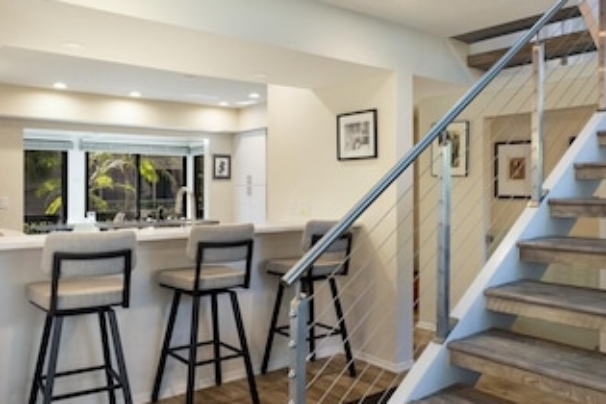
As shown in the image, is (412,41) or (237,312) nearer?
(237,312)

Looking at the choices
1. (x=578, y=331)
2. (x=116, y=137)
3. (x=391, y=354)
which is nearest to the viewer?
(x=391, y=354)

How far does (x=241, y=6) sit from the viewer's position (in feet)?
10.1

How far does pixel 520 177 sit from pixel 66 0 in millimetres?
4285

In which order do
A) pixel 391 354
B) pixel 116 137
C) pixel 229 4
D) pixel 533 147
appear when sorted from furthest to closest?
pixel 116 137 > pixel 391 354 > pixel 229 4 > pixel 533 147

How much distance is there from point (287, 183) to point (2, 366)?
2763 millimetres

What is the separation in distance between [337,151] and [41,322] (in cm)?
247

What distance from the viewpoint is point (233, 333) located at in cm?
374

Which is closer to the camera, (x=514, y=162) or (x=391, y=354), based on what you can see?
(x=391, y=354)

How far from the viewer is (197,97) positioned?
6.42 metres

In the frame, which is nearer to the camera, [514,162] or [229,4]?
[229,4]

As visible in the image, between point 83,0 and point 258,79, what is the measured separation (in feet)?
6.04

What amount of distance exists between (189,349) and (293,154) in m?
2.24

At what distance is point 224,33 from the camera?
3006 mm

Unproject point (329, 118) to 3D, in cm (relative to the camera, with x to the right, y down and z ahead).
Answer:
(22, -68, 456)

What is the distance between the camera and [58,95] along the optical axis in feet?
19.8

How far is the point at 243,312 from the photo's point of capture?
380 centimetres

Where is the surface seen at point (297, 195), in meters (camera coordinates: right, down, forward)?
(-0.05, -0.06, 4.91)

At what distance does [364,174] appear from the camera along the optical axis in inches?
166

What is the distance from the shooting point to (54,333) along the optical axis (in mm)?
2623

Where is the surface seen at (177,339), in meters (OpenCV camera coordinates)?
(-0.78, 0.86, 3.52)

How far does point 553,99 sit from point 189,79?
3.21m

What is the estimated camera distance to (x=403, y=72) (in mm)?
4034
